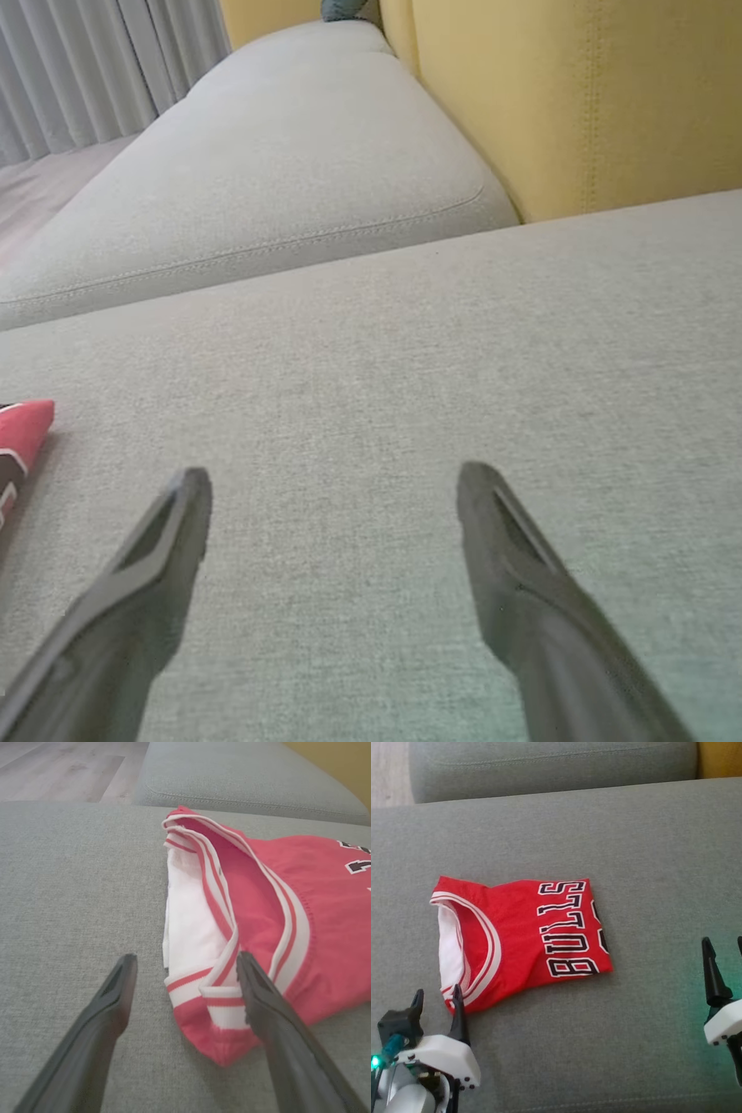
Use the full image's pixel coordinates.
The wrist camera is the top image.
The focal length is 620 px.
The estimated depth of pixel (122, 21) from the camera is 326.0 cm.
Pixel (391, 441) is at a depth of 22.0 cm.
Between pixel (8, 5) and pixel (549, 144), the nearer to the camera turns out to be pixel (549, 144).
The depth of pixel (127, 46) is 329.8 cm.
Along the camera's viewing axis, pixel (284, 344) is 29.7 cm out.
The distance from the camera to pixel (558, 279) is 31.2 cm.
